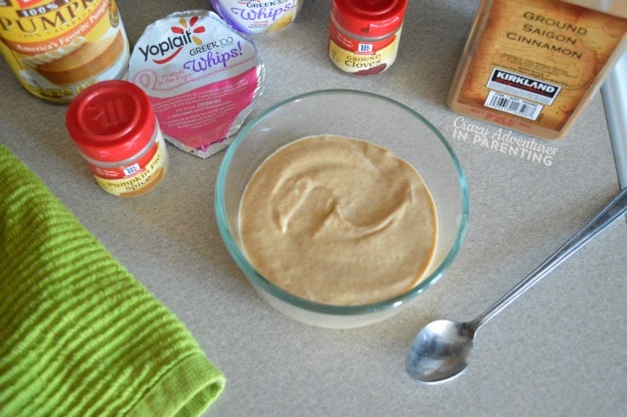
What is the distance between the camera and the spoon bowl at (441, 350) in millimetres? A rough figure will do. approximately 455 mm
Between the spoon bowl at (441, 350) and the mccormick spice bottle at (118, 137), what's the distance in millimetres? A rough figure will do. approximately 190 mm
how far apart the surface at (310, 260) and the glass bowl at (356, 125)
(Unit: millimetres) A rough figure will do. approximately 95 mm
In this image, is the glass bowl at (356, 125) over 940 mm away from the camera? no
